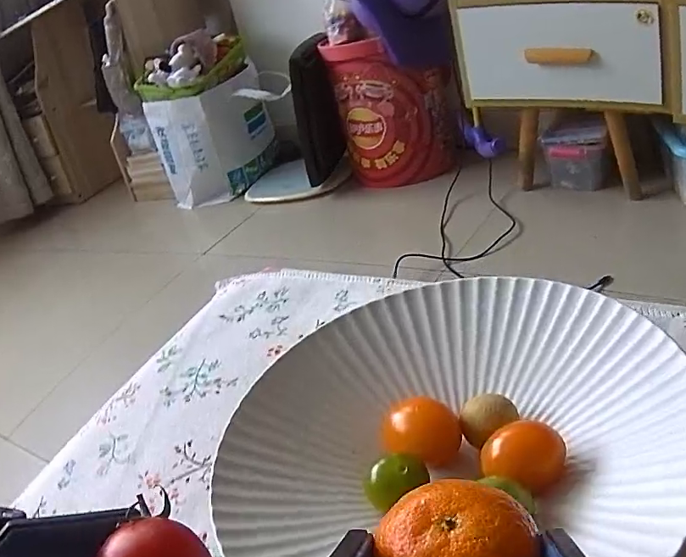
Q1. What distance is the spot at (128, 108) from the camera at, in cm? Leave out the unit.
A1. 160.6

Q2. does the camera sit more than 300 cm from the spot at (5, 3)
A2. no

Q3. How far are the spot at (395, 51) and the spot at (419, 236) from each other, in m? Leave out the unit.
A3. 0.377

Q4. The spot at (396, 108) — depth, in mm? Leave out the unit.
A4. 1284

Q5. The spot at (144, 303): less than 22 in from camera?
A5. no

